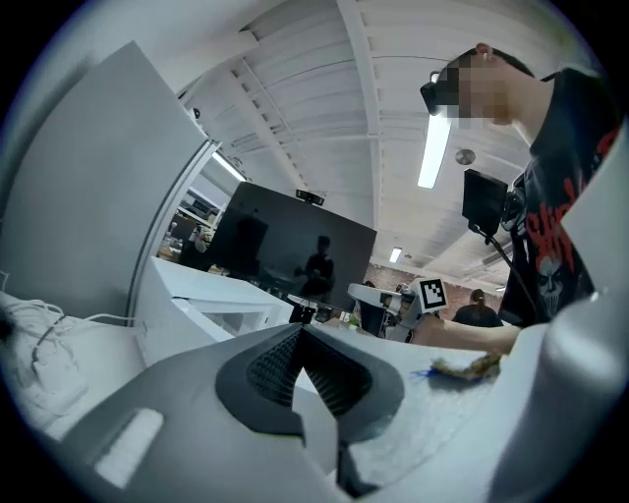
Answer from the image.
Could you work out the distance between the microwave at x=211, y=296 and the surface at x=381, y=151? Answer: about 230 cm
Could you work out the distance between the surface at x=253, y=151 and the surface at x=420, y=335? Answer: about 292 cm
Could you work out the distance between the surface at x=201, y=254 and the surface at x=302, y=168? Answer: about 223 cm
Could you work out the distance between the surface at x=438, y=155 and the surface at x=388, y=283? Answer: about 418 cm
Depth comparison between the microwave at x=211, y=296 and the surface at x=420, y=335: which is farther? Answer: the microwave at x=211, y=296
